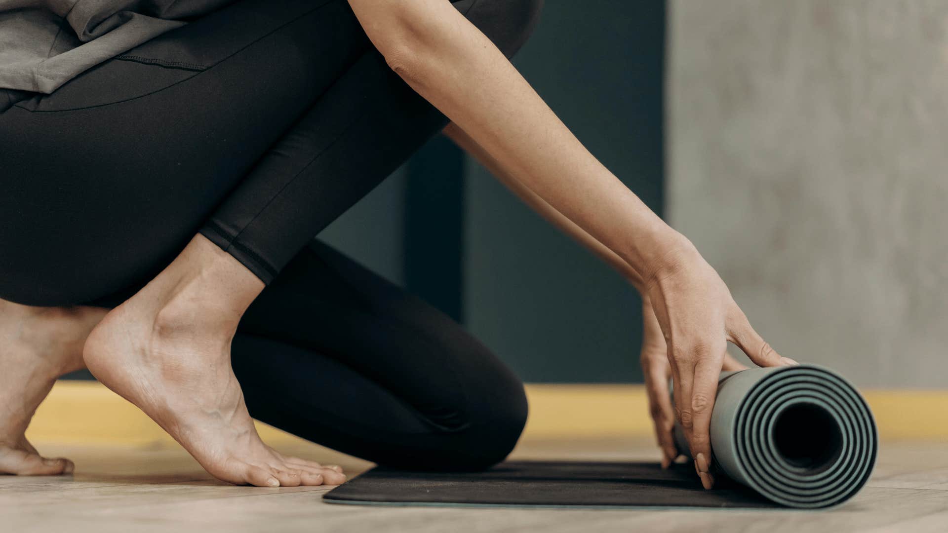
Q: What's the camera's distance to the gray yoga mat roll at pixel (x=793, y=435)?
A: 117 cm
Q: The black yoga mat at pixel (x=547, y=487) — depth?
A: 120 cm
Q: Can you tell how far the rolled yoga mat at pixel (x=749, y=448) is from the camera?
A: 108 cm
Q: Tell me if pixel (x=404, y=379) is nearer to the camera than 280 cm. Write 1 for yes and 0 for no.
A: 1
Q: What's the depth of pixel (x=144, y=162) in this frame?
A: 124 cm
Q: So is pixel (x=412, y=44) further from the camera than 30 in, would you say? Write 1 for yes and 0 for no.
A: 1
